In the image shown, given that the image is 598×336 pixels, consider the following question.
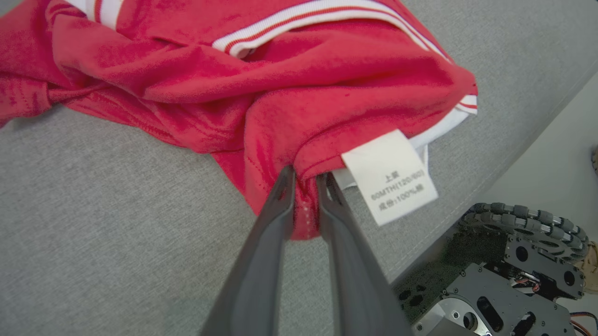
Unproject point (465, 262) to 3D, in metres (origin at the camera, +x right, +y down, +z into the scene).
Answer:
(0.297, 0.185, 0.394)

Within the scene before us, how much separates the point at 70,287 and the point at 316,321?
149 mm

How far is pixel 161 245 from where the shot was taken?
0.438ft

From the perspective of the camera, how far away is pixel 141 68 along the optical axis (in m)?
0.112

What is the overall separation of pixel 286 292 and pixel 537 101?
29.9 centimetres

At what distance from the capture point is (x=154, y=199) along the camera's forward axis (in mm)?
137

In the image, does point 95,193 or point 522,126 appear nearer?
point 95,193

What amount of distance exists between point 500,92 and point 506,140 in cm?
4.6

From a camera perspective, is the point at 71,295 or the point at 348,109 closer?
the point at 348,109

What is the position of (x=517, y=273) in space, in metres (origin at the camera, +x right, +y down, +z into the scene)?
(0.370, 0.194, 0.363)

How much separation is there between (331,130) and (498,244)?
45.6 centimetres

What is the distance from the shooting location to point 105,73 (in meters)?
0.109

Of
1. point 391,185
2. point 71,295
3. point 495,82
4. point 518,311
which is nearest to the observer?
point 391,185

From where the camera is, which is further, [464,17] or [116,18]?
[464,17]

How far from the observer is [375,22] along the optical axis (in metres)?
0.127

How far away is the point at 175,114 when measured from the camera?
136 mm

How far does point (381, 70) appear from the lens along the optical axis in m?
0.106

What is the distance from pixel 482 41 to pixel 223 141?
0.252 m

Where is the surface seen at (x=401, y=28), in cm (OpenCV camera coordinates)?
(5.8, -7.5, 12.7)

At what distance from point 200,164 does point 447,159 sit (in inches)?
7.40

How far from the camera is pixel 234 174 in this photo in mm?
142

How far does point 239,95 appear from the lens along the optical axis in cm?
12.5

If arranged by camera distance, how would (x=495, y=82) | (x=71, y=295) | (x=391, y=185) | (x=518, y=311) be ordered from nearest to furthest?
(x=391, y=185) < (x=71, y=295) < (x=495, y=82) < (x=518, y=311)
